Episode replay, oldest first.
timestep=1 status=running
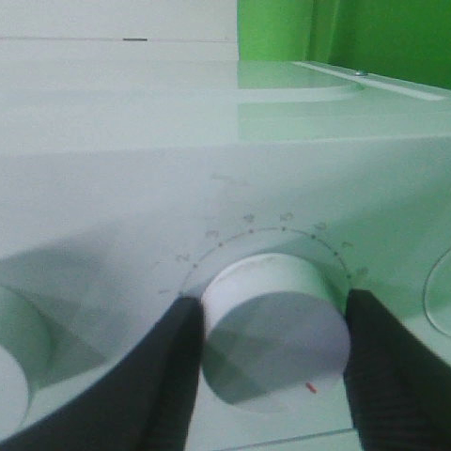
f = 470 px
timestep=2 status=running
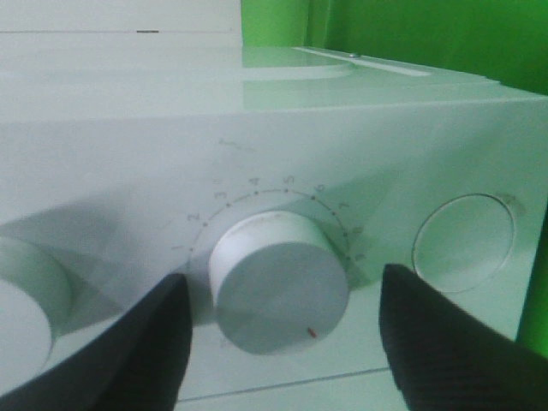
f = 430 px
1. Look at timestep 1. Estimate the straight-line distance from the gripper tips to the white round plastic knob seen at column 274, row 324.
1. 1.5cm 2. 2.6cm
1
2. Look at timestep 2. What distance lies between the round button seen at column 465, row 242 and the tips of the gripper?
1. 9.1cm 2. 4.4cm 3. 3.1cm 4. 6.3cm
4
